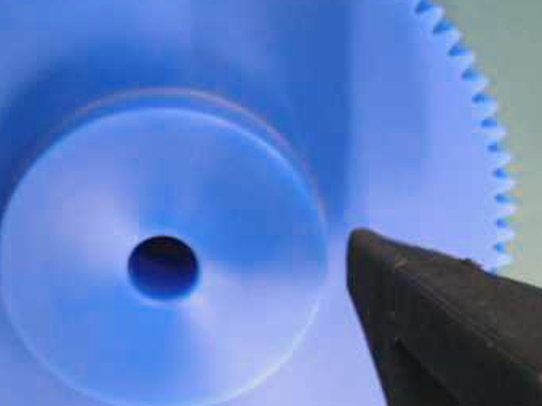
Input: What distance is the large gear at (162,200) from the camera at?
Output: Roughly 6.8 in
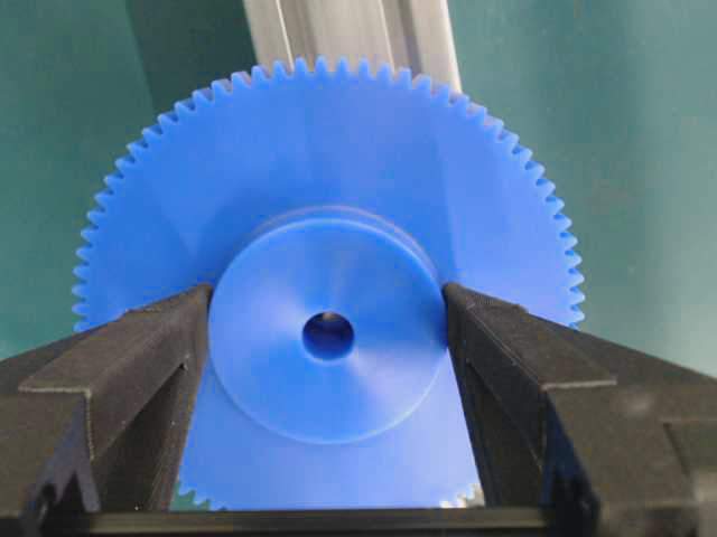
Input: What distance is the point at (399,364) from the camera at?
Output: Roughly 6.2 in
